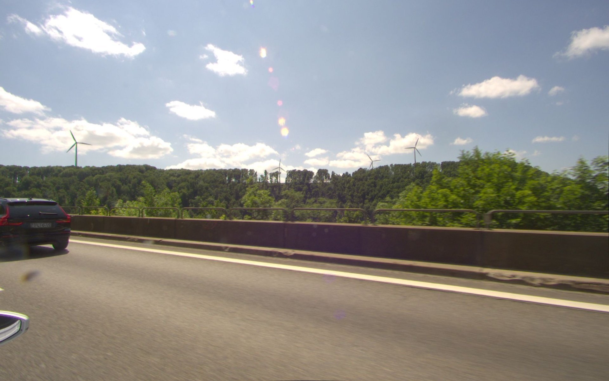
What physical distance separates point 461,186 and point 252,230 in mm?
7971

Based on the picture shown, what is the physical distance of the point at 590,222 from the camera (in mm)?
10143

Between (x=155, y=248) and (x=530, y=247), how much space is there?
9.89 m

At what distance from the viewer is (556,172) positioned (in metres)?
11.5

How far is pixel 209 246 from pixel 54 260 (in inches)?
152

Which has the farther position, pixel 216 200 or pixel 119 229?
pixel 216 200

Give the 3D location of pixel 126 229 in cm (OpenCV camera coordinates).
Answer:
(-755, 136, 1319)

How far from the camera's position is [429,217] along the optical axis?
425 inches

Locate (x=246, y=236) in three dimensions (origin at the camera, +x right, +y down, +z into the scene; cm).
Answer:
(-182, 120, 974)

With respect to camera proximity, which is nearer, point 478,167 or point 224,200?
point 478,167

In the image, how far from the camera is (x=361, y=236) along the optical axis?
304 inches

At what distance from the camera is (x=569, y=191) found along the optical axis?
10.3 metres

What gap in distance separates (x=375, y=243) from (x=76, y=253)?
8628 millimetres

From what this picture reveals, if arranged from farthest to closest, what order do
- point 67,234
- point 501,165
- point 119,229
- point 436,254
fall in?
point 119,229
point 501,165
point 67,234
point 436,254

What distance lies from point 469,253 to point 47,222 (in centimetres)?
1098

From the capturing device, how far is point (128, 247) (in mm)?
10240

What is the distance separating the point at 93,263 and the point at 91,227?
848 cm

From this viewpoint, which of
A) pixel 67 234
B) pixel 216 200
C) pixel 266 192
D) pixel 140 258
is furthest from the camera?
pixel 216 200

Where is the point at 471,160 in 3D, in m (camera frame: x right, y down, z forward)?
(7.68, -1.60, 14.38)

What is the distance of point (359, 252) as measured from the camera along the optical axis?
25.4 feet

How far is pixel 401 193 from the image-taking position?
18.5 metres

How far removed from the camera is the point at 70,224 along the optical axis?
30.7 ft
